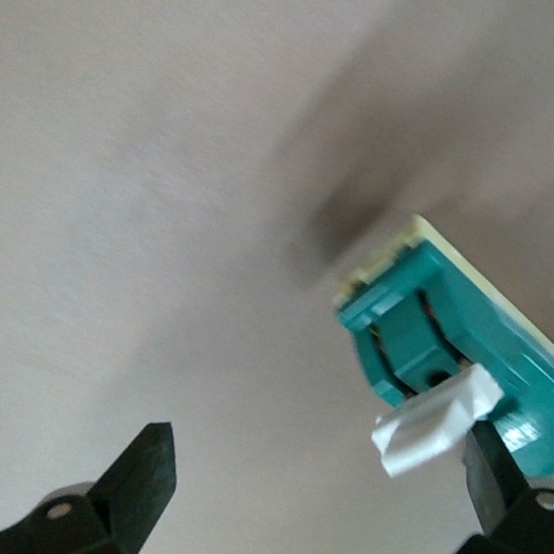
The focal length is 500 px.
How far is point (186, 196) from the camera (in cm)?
18.2
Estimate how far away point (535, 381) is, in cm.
17.4
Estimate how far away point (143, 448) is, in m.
0.130
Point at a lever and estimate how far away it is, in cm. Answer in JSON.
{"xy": [440, 420], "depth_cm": 14.2}
